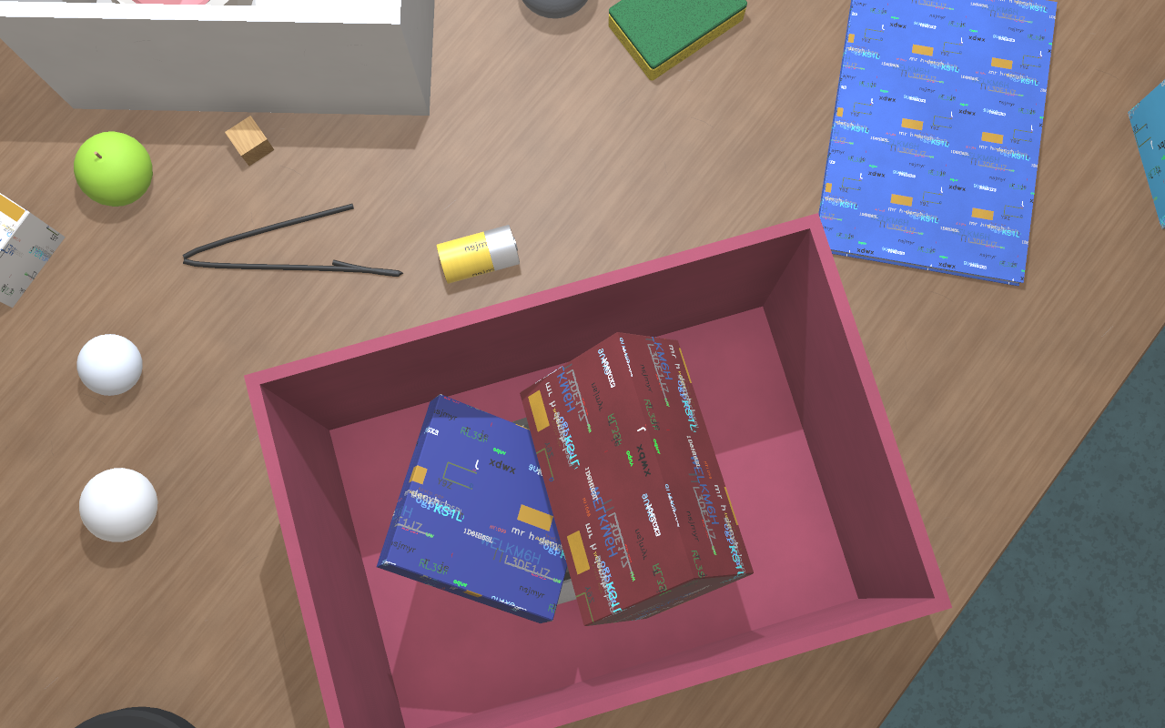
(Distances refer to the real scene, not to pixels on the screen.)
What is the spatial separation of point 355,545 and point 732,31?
1.739ft

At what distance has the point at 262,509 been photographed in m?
0.988

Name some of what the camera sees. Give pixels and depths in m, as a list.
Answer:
- ball [109,364]: 0.963 m
- battery [478,254]: 0.993 m

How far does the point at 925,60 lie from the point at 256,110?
1.844ft

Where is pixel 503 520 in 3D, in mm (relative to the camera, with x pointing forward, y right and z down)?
(859, -54, 108)

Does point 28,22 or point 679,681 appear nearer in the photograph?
point 679,681

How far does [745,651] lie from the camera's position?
0.783 m

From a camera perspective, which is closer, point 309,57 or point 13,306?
point 309,57

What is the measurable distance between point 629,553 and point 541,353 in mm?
206

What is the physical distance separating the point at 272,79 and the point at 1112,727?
1.554 metres

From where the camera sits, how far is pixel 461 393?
1.002 metres

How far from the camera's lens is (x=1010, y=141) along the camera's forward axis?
1032mm

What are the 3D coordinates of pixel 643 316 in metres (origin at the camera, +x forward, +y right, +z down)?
(0.918, 0.045, -0.035)

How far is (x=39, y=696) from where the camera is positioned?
96.2cm

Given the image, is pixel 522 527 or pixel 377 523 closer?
pixel 522 527

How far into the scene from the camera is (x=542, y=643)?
966 millimetres

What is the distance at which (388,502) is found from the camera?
38.82 inches

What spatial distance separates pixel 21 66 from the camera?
3.472 ft
